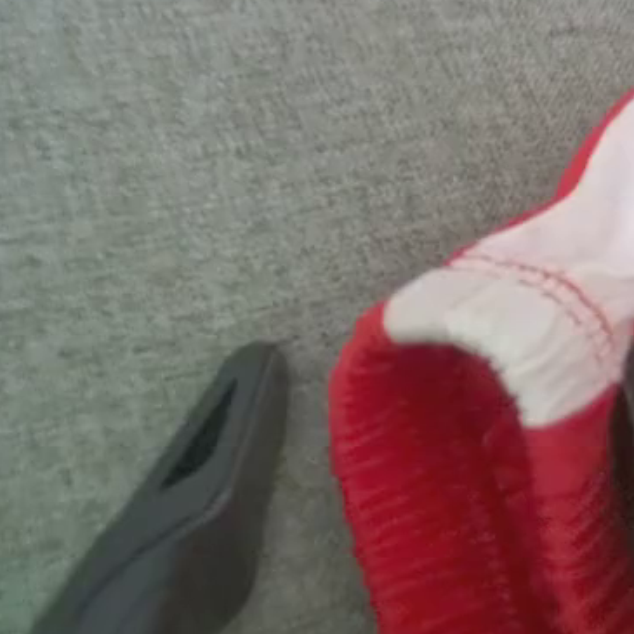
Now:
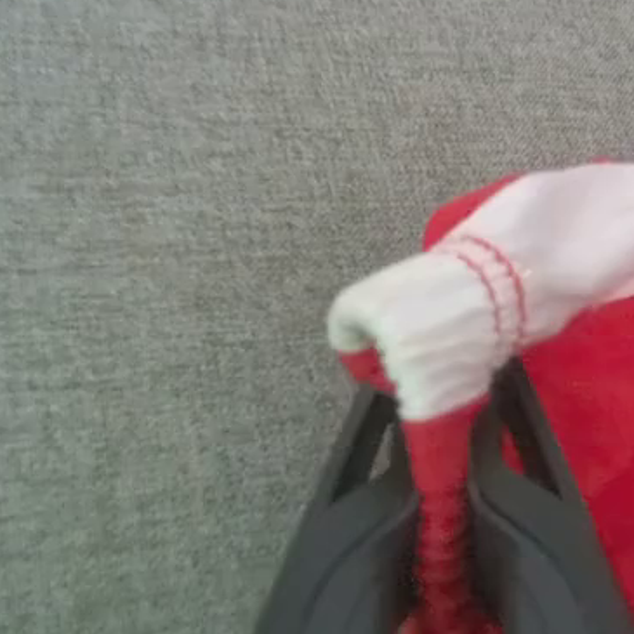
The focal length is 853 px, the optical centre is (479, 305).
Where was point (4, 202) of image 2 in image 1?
out of view
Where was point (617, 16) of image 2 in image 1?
out of view
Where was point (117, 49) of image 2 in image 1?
out of view
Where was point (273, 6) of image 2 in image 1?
out of view
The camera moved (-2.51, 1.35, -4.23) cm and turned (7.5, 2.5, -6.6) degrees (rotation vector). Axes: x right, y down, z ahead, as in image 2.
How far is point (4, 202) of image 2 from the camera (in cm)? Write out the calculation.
In image 1: out of view, so can't triangulate
Estimated depth ≈ 12.3 cm
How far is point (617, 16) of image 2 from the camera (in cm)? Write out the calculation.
In image 1: out of view, so can't triangulate
Estimated depth ≈ 19.9 cm
